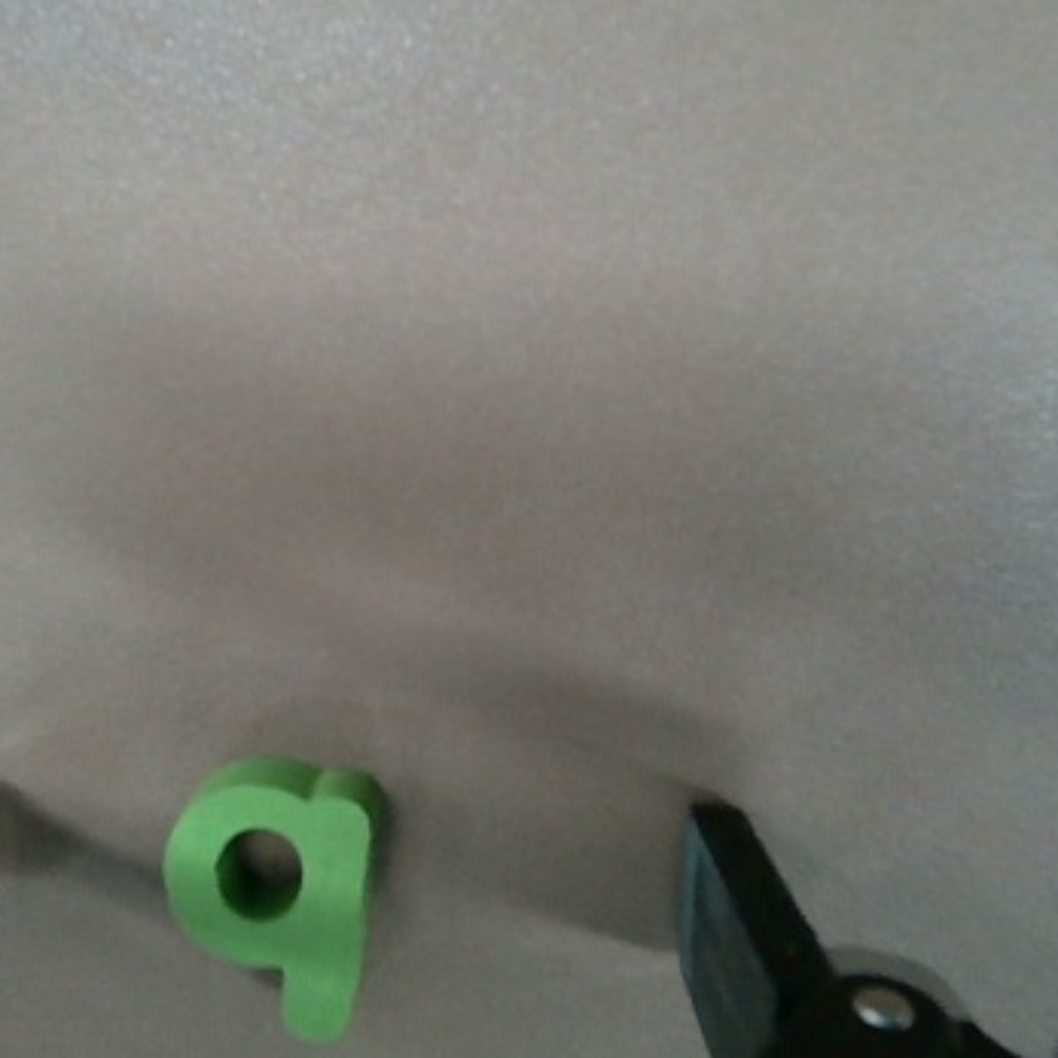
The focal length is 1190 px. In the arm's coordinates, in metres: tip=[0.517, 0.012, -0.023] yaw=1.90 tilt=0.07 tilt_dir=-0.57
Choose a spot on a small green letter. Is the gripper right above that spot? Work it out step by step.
Small green letter: at (300, 928)
Going straight down, the gripper lands at: (335, 862)
Offset right in the image ≈ -0.002 m
Offset up in the image ≈ 0.004 m
Image right, in the arm's axes = (cos(yaw), sin(yaw)) = (cos(1.90), sin(1.90)) = (-0.323, 0.946)
Image up, in the arm's axes = (-sin(yaw), cos(yaw)) = (-0.946, -0.323)
Move = offset right * image right + offset up * image up = -0.002 * (-0.323, 0.946) + 0.004 * (-0.946, -0.323) = (-0.003, -0.003) m
New position = tip + move = (0.517, 0.012) + (-0.003, -0.003) = (0.514, 0.009) m
Length of the move = sqrt((-0.003)^2 + (-0.003)^2) = 0.004 m
Lined up (within 0.02 m)? 0.004 < 0.02, so yes
